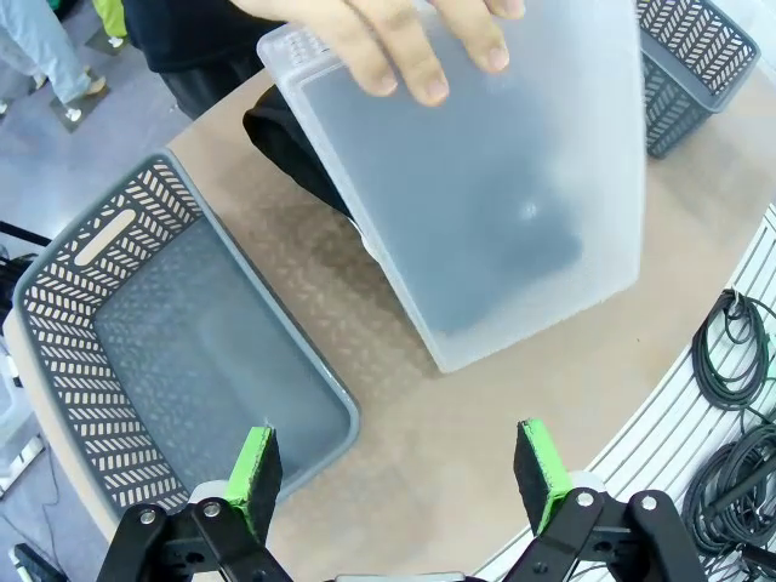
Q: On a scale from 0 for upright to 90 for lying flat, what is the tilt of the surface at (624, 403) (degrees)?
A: about 90°
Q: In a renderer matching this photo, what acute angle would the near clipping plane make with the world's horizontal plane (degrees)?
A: about 14°
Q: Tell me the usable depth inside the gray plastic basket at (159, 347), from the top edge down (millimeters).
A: about 123mm
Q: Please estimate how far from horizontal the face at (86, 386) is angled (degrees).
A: about 88°
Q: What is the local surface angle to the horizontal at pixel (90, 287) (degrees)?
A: about 88°
